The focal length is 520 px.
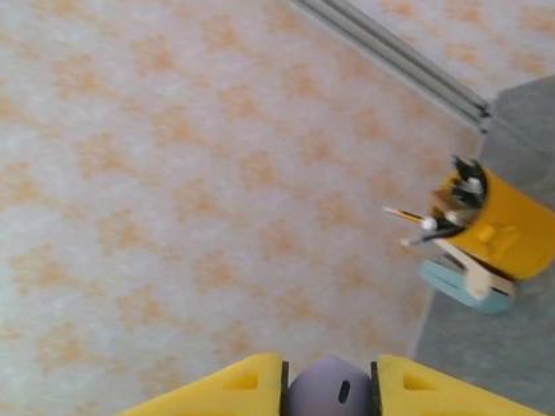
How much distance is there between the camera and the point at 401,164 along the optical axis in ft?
2.590

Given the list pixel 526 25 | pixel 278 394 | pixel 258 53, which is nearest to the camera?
pixel 278 394

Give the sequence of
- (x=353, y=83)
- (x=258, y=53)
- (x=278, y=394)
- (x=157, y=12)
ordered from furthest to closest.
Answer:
(x=353, y=83), (x=258, y=53), (x=157, y=12), (x=278, y=394)

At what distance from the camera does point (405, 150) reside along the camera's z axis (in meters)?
0.792

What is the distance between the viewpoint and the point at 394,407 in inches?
2.80

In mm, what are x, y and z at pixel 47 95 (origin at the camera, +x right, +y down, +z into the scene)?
(-262, -130, 620)

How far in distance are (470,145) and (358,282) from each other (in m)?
0.307

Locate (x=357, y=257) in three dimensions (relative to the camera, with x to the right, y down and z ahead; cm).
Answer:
(11.7, 7.1, 75.5)

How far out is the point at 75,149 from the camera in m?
0.628

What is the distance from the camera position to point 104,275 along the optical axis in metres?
0.636

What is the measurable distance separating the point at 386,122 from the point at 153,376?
1.563ft

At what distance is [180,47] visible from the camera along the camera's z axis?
674 millimetres

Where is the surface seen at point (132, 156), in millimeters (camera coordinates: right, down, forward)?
(-174, -64, 650)

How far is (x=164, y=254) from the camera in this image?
660mm

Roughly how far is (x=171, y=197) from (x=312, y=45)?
295 millimetres

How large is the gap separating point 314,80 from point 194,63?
0.560 feet

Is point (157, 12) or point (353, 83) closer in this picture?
point (157, 12)

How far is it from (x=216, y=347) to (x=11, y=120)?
35.9 centimetres

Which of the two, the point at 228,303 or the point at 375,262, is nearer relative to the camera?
the point at 228,303

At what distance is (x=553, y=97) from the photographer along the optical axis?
65.3cm

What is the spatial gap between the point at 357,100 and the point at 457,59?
16.2cm

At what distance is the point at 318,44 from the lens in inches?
29.34

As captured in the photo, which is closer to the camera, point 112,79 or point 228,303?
point 112,79
